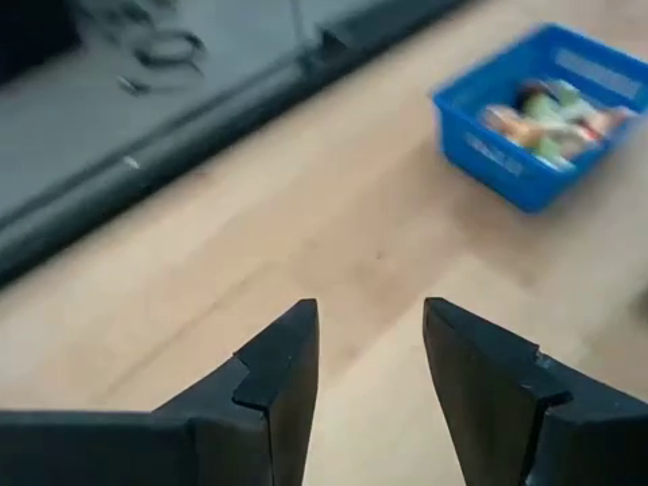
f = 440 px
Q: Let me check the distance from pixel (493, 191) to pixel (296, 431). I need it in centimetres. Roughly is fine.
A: Around 30cm.
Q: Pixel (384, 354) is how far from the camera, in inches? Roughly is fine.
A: Somewhere near 11in.
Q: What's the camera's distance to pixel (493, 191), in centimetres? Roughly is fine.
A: Somewhere near 34cm.
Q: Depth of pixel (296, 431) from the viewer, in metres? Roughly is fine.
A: That's 0.08m.
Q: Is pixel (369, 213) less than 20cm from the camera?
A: No.
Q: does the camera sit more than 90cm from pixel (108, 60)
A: Yes.
